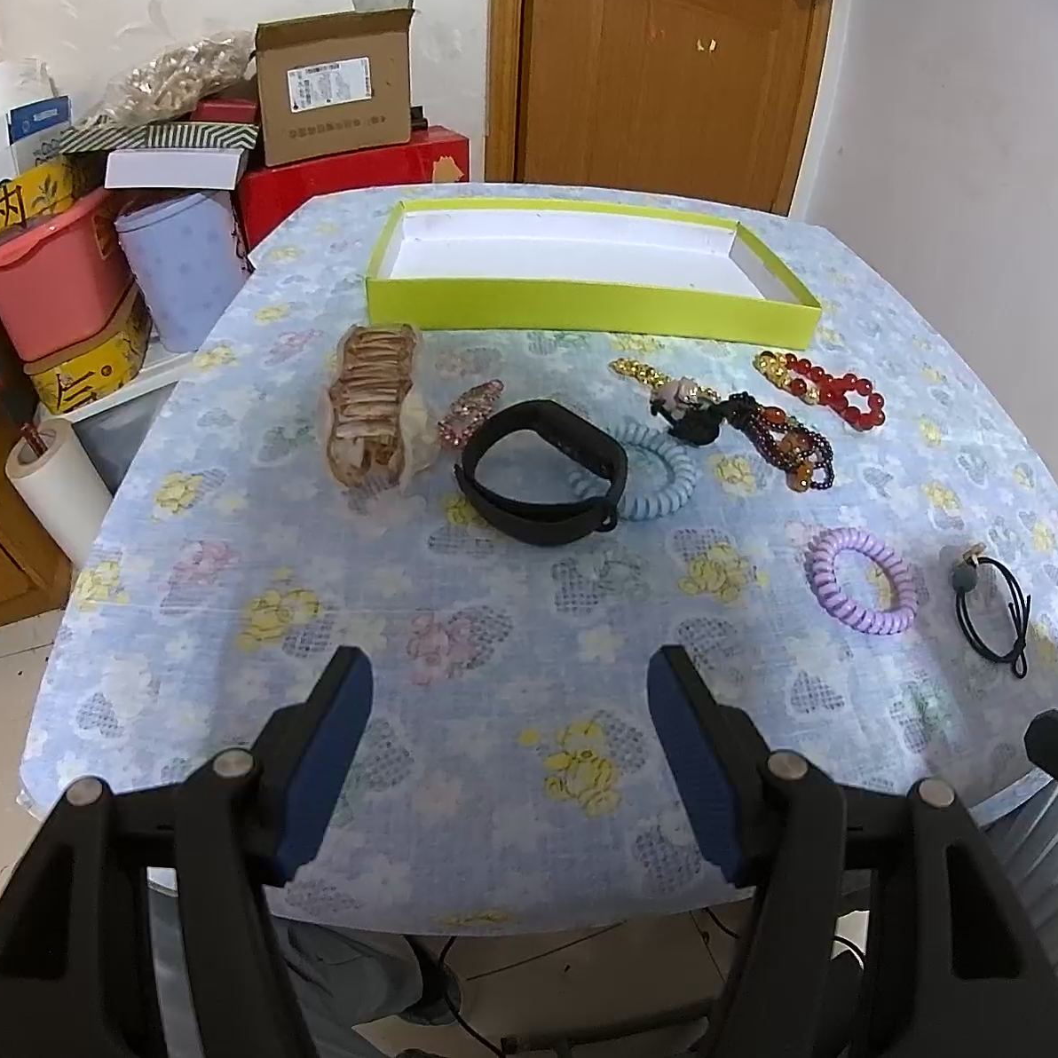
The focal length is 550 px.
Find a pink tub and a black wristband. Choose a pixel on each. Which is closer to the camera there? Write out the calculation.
Pink tub: pixel (63, 303), depth ≈ 56.4 cm
Black wristband: pixel (532, 523), depth ≈ 19.1 cm
Compare the depths: 19.1 < 56.4
Closer: black wristband
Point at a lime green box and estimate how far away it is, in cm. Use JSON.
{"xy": [462, 262], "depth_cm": 35.7}
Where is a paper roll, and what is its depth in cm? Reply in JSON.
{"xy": [59, 483], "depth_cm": 61.0}
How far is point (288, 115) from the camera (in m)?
0.627
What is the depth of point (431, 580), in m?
0.189
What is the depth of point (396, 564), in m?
0.193
